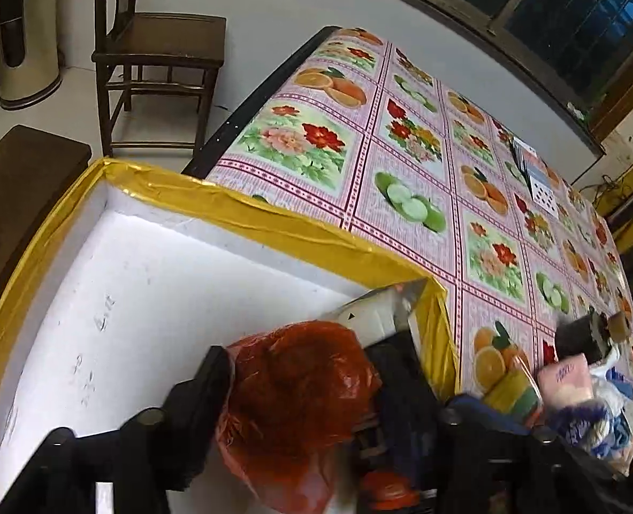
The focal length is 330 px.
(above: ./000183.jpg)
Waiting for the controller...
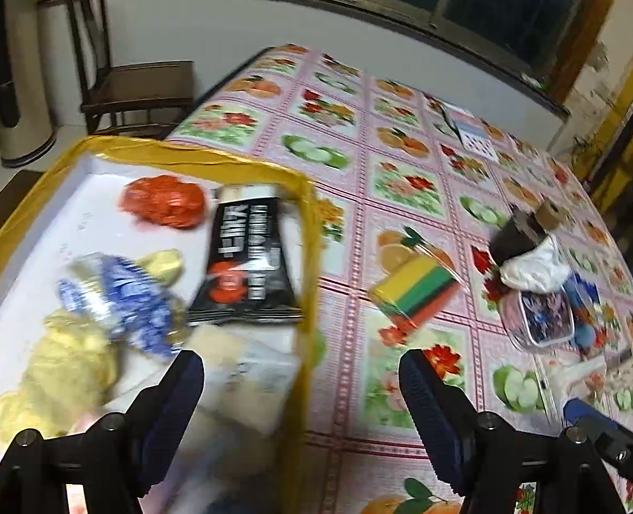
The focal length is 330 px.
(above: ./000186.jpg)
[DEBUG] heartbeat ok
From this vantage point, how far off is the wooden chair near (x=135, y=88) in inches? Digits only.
38.0

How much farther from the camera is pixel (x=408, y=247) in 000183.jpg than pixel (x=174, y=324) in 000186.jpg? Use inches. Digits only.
3.8

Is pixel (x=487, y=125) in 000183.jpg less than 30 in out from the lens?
Yes.

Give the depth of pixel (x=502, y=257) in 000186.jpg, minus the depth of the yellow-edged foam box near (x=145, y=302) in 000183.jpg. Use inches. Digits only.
7.2

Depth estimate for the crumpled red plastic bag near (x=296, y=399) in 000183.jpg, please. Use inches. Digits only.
3.6

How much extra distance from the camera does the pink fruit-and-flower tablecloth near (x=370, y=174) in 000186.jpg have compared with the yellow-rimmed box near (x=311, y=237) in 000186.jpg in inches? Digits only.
6.2

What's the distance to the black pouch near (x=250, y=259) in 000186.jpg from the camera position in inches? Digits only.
8.2

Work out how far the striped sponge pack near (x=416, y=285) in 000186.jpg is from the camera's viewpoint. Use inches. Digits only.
10.7

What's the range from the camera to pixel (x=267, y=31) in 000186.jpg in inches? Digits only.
45.6

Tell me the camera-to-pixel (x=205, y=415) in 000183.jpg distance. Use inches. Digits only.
3.0

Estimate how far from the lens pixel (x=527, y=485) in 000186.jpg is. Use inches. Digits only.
7.2

